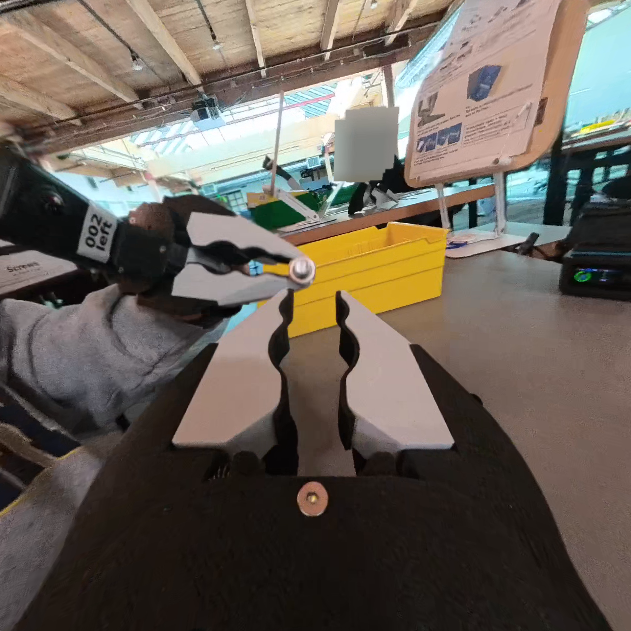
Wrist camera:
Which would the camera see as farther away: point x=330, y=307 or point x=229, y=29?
Point x=229, y=29.
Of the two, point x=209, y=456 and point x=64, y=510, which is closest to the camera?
Point x=209, y=456.
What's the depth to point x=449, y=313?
36.9 centimeters.
